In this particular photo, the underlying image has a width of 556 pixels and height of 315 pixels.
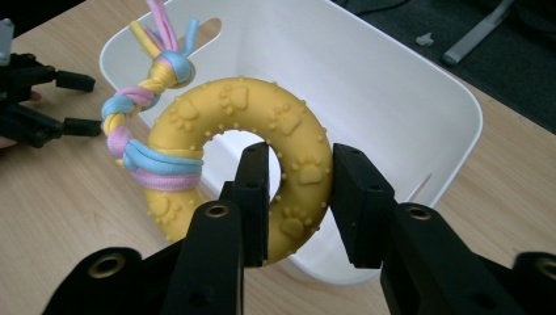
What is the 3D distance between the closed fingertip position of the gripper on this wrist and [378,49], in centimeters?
18.6

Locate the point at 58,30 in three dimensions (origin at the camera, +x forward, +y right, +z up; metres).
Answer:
(0.431, -0.334, 0.195)

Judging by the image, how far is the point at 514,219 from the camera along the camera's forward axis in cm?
31.8

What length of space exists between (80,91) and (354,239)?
0.433m

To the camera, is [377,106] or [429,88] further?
[377,106]

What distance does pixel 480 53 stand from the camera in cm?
127.9

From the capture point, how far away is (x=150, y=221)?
311mm

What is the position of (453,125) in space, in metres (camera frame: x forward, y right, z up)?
(0.226, 0.141, 0.026)

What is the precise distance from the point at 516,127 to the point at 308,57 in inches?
11.49

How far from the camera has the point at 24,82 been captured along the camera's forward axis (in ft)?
1.020

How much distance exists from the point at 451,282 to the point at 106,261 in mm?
68

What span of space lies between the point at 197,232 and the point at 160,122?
0.051 metres

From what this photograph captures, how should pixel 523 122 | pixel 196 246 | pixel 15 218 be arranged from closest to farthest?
pixel 196 246, pixel 15 218, pixel 523 122

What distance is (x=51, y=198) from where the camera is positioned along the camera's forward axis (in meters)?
0.320

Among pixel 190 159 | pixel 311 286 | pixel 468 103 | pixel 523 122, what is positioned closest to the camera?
pixel 190 159

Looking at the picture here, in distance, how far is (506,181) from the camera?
33.7 centimetres

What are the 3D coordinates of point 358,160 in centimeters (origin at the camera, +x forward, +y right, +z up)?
(9.2, 2.7, -0.1)

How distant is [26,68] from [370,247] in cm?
40.9

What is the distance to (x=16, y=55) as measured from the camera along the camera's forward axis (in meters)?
0.317

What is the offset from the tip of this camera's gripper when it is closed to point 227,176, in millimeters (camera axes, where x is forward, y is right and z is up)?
(219, -66, -13)

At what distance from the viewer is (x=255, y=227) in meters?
0.079

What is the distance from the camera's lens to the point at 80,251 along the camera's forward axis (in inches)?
11.67

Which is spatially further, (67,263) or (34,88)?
(34,88)

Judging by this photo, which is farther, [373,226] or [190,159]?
[190,159]

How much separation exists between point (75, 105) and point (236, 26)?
0.241 m

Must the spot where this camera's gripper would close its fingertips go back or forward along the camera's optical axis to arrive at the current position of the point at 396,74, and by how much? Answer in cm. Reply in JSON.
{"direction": "forward", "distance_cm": 13.5}

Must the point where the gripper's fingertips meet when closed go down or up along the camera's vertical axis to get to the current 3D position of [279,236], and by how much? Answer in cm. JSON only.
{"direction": "down", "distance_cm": 1.9}
